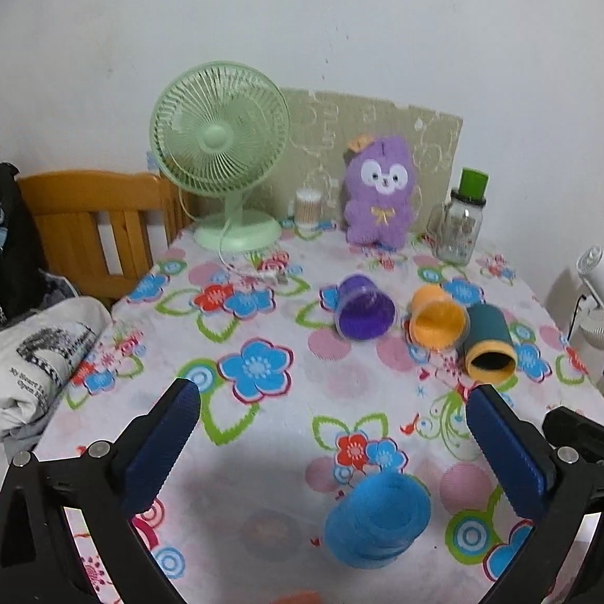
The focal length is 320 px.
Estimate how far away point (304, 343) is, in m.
0.390
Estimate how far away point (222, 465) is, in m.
0.245
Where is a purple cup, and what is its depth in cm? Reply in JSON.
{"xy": [367, 312], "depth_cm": 42.3}
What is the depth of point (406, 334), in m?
0.420
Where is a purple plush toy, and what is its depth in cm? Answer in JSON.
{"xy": [381, 174], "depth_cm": 58.0}
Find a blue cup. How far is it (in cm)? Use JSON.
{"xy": [375, 524], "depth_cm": 15.1}
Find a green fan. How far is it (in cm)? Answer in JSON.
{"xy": [222, 119], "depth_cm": 39.2}
